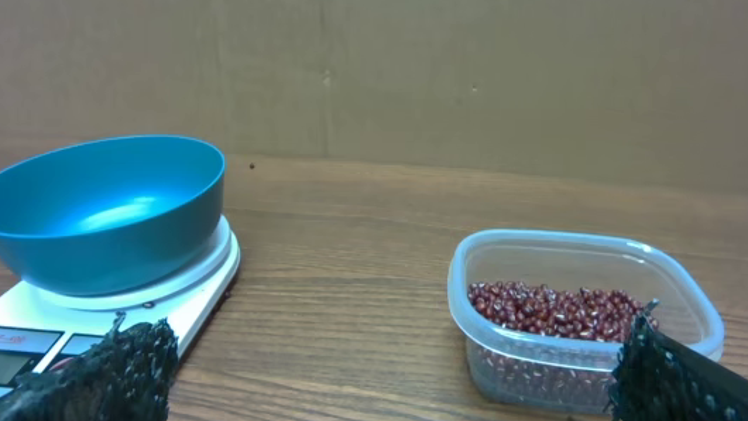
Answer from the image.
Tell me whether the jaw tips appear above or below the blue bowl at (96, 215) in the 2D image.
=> below
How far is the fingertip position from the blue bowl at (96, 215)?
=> 0.400 meters
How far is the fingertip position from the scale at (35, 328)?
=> 0.336 meters
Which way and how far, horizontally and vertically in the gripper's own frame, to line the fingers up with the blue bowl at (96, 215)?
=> 0.267 meters to the left, then 0.121 meters down
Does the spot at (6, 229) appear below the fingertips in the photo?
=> no
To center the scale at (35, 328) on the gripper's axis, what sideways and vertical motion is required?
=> 0.251 meters to the left, then 0.150 meters down
